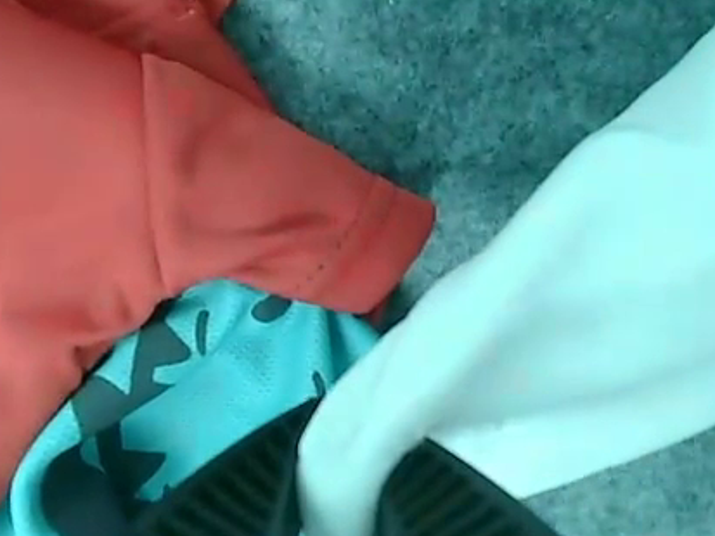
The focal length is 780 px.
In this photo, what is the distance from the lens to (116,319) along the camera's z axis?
0.15 meters

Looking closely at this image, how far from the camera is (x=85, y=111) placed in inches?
5.81

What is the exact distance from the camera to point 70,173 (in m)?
0.15

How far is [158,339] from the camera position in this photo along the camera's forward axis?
155mm

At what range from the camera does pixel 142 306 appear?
15.3cm

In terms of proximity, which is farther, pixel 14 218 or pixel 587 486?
pixel 587 486

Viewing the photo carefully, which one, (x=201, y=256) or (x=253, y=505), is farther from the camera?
(x=201, y=256)

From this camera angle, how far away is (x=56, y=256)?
0.15 meters

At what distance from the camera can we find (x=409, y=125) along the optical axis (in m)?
0.18

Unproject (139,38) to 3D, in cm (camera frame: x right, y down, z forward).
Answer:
(-4.4, -4.7, 16.2)

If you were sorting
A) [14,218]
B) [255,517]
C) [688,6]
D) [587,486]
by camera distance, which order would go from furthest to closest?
[587,486]
[688,6]
[14,218]
[255,517]

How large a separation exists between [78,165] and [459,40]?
86mm

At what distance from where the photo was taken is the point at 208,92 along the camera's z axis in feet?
0.51

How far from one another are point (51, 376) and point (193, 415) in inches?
1.13

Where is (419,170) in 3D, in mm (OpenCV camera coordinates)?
(15, -23, 185)

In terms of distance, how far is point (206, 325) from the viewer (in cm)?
15.6

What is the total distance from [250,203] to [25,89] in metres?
0.04

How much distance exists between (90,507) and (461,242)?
0.10 metres

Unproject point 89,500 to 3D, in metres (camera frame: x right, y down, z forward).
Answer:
(-0.053, 0.046, 0.157)

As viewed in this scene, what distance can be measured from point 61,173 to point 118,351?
0.116 ft

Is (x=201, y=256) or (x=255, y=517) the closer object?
(x=255, y=517)

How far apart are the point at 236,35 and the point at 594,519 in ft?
0.51

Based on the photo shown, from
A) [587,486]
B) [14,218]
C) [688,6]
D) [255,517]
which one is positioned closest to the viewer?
[255,517]
